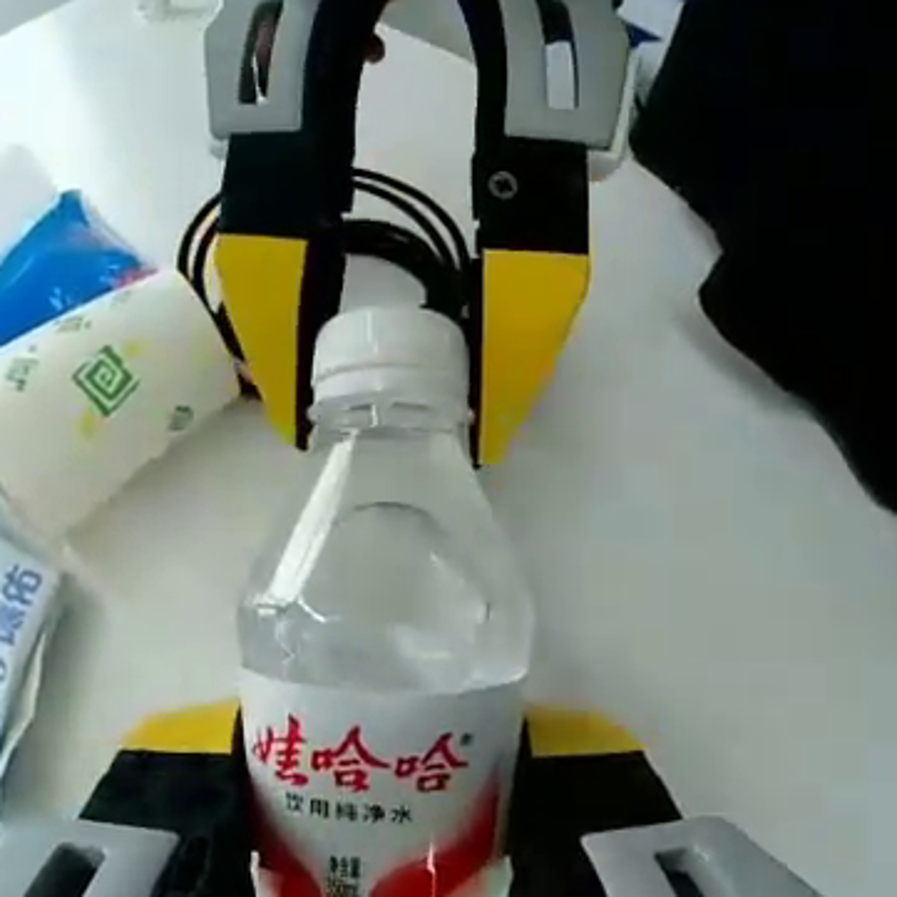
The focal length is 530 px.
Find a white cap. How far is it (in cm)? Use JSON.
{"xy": [388, 349], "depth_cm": 9.0}
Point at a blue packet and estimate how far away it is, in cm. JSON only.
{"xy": [68, 262], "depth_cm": 18.2}
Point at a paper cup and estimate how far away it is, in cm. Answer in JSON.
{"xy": [73, 406], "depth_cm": 12.7}
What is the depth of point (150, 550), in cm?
17.6
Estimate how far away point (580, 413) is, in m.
0.195
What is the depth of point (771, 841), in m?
0.119
